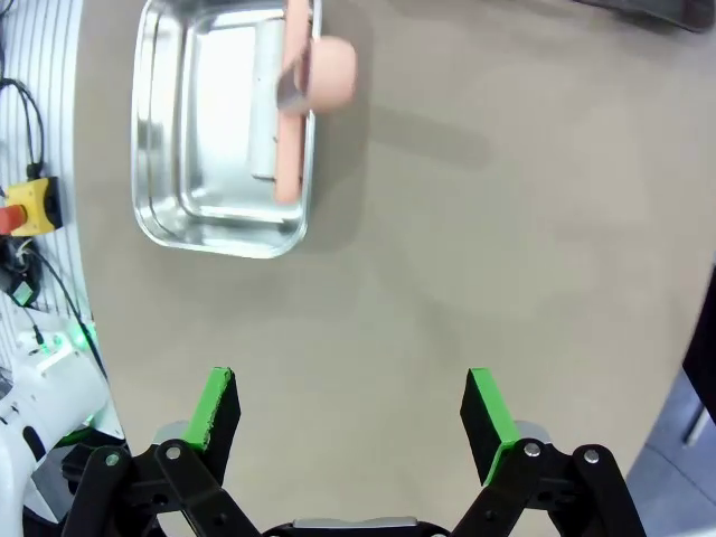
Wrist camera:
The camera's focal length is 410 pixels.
Distance of the point at [72, 303] from the lens?
Around 52.0 centimetres.
Camera distance of the point at [534, 385]?
Around 32.2 centimetres.
Estimate the distance that separates the pan at [214, 218] and the point at [555, 238].
Around 26.0 centimetres.
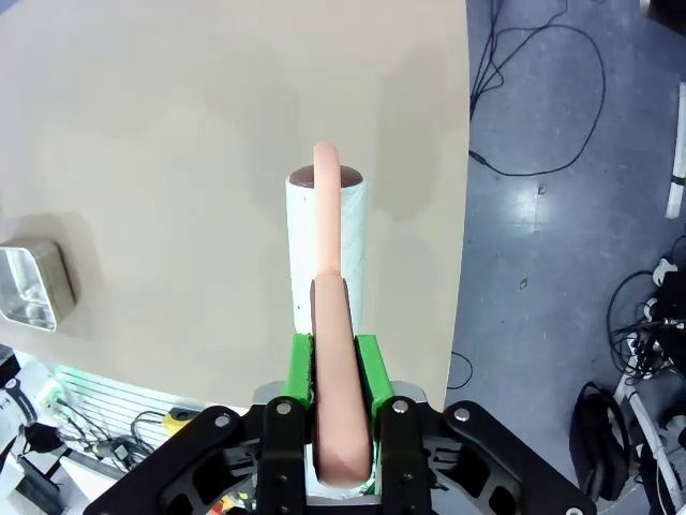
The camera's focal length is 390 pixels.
Distance of the white roll at [302, 238] from the lens?
Around 20.1 centimetres.
Camera distance of the point at [123, 44]?
Around 32.1 centimetres.
Estimate the distance that separates the pan at [32, 283] and the white roll at [302, 238].
Around 56.2 centimetres.
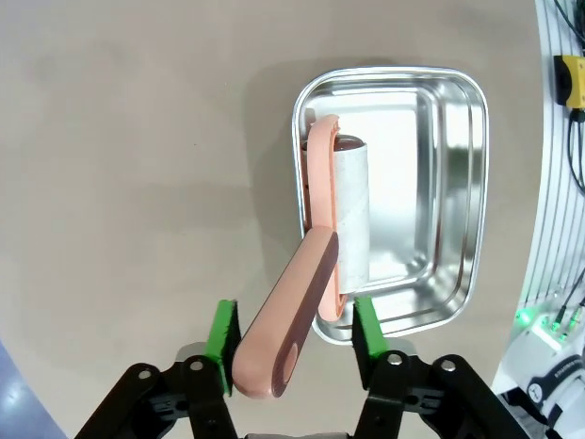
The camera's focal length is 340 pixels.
Distance of the silver pan at [460, 180] from the lens?
Around 22.8 centimetres.
Camera distance of the point at [552, 171]?
Around 43.2 centimetres.
Estimate the distance that separates the point at [178, 284] and the point at [547, 132].
Around 53.9 centimetres.
